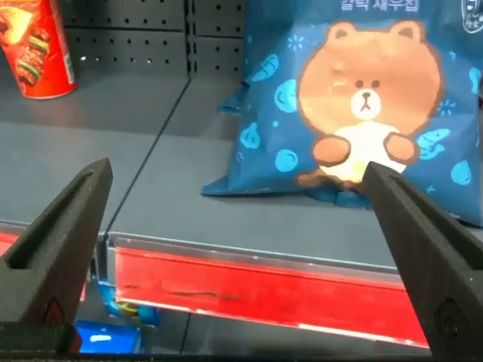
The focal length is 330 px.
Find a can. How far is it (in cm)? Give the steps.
Pixel: (24, 19)
Opposite edges: (4, 52), (64, 37)
Apparent size = √((64 − 4)² + (52 − 37)²) = 62 px
Actual size ≈ 6.8 cm
Distance from the camera = focal length × actual size ÷ apparent size = 330 × 6.8 ÷ 62 = 36.2 cm
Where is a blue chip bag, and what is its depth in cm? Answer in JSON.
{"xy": [355, 97], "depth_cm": 21.0}
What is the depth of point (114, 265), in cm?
24.5
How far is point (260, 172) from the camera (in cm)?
23.0
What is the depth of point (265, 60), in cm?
23.3
